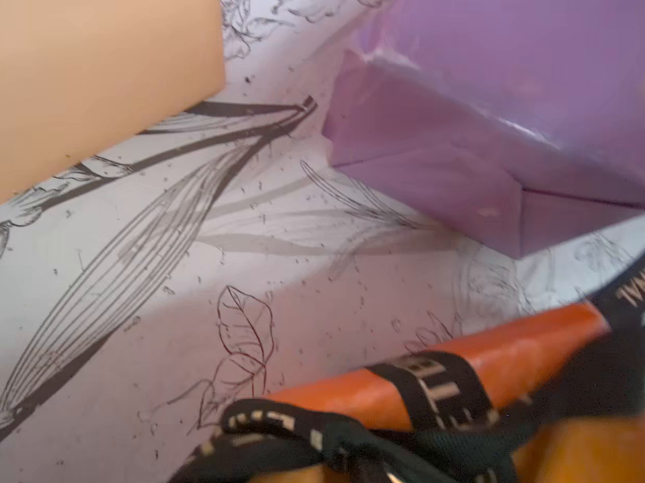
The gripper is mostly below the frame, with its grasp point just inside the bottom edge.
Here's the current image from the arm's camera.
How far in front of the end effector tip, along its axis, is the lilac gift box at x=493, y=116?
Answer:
0.091 m
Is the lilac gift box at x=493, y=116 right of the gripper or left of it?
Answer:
Right
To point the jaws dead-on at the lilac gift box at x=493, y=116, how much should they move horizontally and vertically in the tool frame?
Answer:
Right by 0.085 m, up by 0.076 m
